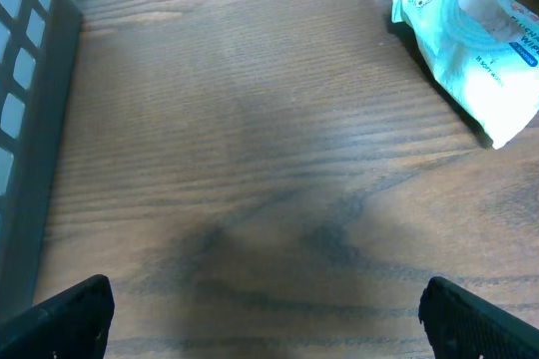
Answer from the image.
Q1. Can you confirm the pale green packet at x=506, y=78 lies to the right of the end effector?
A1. yes

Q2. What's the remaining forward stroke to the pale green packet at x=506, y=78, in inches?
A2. 4.7

